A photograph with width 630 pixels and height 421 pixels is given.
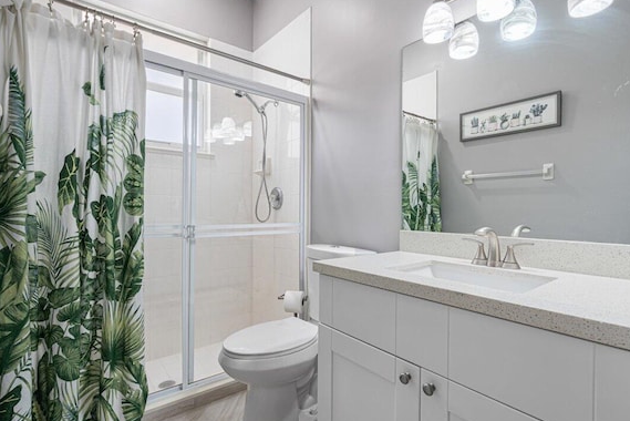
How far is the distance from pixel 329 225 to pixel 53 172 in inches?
57.1

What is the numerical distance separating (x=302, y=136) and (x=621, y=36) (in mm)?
1677

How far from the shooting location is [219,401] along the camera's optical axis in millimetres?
1919

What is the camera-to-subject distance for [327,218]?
217 cm

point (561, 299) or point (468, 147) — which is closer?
point (561, 299)

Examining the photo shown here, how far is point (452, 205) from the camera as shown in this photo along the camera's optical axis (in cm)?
146

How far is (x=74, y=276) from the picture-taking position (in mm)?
1438

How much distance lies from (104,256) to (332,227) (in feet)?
4.09

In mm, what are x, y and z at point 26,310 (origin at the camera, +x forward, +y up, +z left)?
(1289, -392, 1128)

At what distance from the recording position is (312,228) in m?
2.30

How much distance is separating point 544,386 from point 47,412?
71.9 inches

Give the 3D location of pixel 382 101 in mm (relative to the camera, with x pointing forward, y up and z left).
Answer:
(1794, 599, -372)

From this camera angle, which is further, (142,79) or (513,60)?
(142,79)

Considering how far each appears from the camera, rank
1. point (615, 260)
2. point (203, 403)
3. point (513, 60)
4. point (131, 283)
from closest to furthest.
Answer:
point (615, 260) < point (513, 60) < point (131, 283) < point (203, 403)

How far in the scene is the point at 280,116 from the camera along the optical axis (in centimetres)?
228

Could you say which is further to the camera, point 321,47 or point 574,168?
point 321,47

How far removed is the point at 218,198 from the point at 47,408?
1.24 metres

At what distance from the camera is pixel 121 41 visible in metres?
1.58

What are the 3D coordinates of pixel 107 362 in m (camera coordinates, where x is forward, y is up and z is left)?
(1.53, -0.71, 0.96)

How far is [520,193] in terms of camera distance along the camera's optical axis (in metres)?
1.24

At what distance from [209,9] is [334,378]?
288 cm

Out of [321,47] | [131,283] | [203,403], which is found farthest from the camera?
[321,47]

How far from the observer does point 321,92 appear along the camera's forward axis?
223 cm
